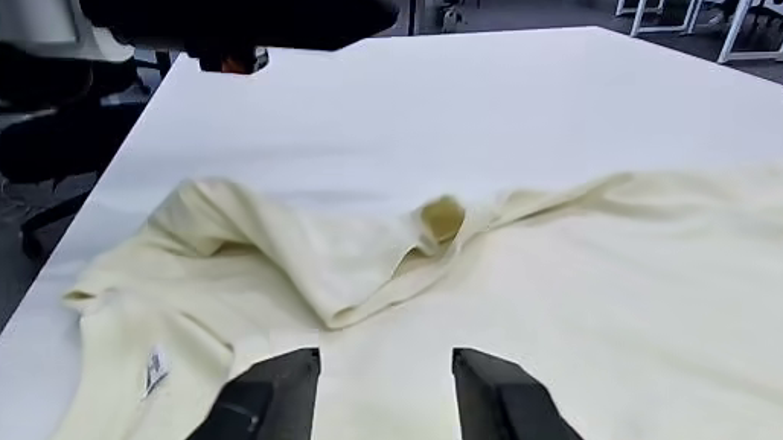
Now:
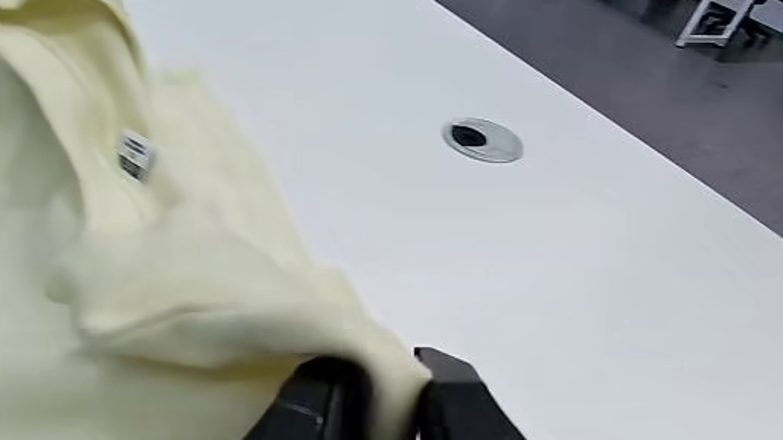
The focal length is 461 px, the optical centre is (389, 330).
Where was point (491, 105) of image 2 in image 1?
out of view
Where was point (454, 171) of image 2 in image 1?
out of view
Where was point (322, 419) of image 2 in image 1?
on the gripper
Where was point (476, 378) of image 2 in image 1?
on the gripper
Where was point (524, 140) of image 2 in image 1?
out of view
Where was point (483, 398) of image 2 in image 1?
on the gripper
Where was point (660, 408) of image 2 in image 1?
out of view
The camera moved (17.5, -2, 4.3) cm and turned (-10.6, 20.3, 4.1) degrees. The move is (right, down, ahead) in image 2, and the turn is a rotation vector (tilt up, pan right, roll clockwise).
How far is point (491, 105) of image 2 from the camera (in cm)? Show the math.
Match in image 1: out of view, so can't triangulate
Depth by eye ≈ 37.6 cm
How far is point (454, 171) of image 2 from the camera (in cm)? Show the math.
Match in image 1: out of view, so can't triangulate
Depth by eye ≈ 30.9 cm
